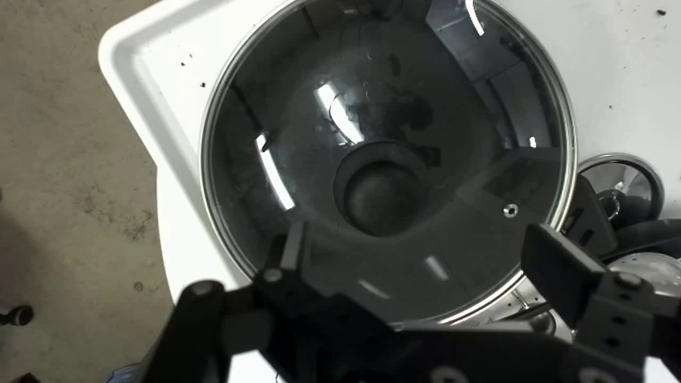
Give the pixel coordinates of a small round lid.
(x=620, y=186)

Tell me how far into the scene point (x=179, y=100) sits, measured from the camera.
From the viewpoint of this photo, point (x=179, y=100) is 378 millimetres away.

